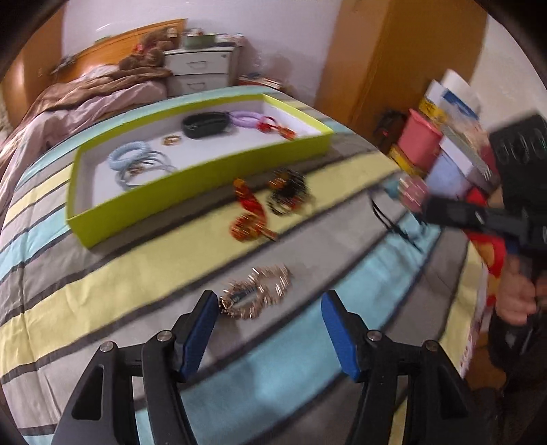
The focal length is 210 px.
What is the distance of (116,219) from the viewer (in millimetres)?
126

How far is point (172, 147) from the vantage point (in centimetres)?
20.7

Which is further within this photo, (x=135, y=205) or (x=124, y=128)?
(x=124, y=128)

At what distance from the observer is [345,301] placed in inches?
5.27

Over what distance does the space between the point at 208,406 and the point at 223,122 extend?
0.907 feet

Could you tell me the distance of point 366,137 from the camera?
2.824ft

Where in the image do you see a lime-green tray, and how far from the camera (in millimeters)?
(191,177), 149 millimeters

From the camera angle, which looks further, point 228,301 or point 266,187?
point 266,187

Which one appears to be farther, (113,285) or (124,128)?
(124,128)

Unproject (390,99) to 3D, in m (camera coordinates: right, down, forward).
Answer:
(0.543, -0.636, 0.680)

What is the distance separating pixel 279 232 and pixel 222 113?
196 millimetres

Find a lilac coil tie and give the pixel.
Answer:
(244, 118)

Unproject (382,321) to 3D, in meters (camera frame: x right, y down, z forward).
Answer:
(0.080, 0.059, 0.127)

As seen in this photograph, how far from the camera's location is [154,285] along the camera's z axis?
12.0 centimetres

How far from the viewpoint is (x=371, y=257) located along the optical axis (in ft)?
0.523

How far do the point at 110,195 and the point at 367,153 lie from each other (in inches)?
13.11

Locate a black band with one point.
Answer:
(205, 124)

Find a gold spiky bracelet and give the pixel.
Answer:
(254,296)

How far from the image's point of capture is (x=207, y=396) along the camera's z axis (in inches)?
3.46

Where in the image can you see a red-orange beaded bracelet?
[247, 212]

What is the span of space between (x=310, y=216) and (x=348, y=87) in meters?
1.028

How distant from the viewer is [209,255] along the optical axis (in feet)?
0.463

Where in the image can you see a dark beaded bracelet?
[287, 191]
